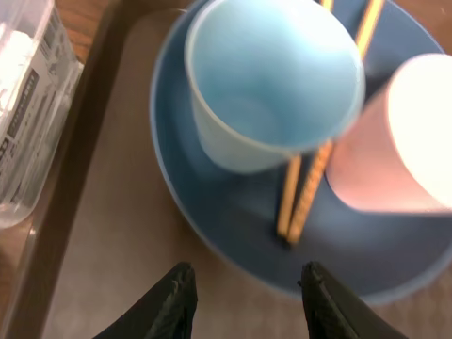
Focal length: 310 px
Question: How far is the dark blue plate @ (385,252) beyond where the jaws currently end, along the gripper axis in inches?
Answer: Approx. 2.7 inches

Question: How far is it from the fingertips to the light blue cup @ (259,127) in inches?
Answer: Approx. 4.7 inches

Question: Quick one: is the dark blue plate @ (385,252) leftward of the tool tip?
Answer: No

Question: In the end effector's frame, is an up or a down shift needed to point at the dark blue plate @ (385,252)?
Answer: Down

